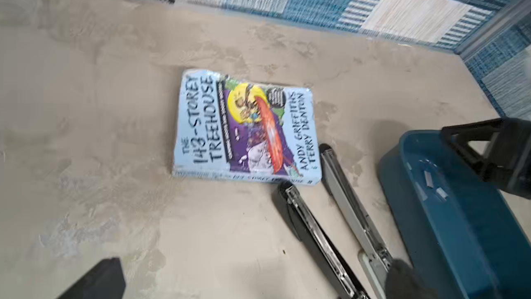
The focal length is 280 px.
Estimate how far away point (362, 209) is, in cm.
36.2
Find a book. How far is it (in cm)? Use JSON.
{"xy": [246, 128], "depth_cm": 36.8}
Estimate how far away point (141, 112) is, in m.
0.360
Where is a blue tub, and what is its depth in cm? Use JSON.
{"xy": [474, 257], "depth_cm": 41.1}
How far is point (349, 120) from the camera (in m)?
0.479
